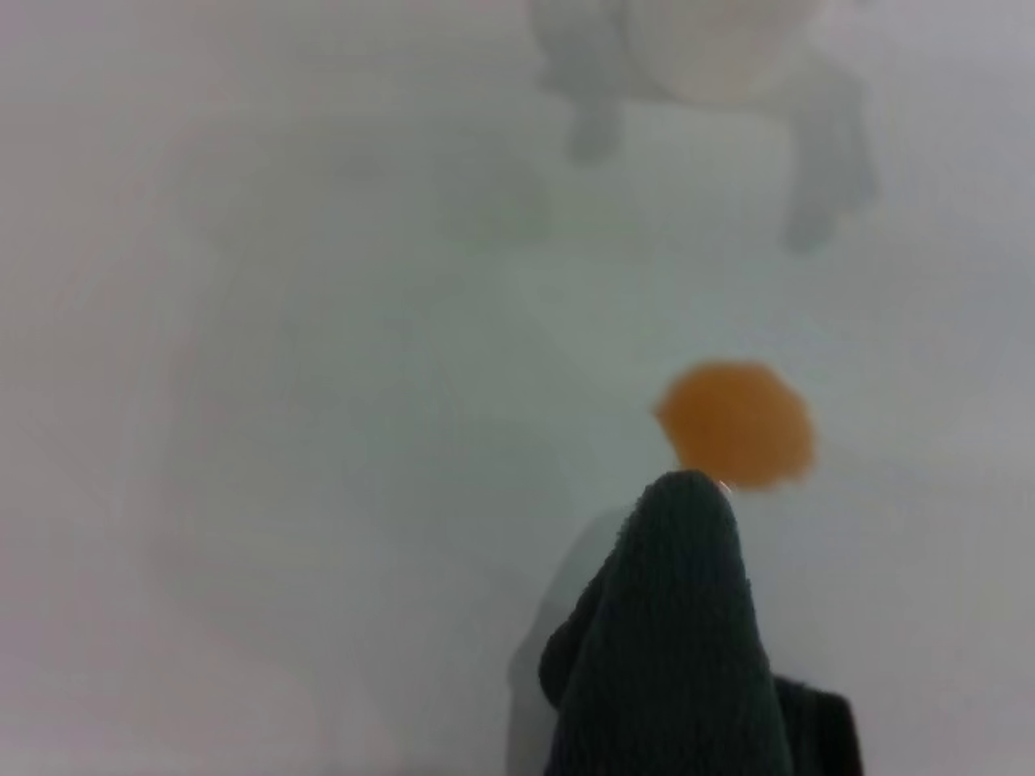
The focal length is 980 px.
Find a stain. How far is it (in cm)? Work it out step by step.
Location: (735, 421)
Edges: (662, 425), (811, 425)
Apparent span = 811 - 662 = 149 px
True span ~ 4.0 cm
Depth = focal length * true span / apparent span = 980 * 4.0 / 149 = 26.3 cm
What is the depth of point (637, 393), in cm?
26.2
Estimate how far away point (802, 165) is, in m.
0.304
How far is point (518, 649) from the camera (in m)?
0.228
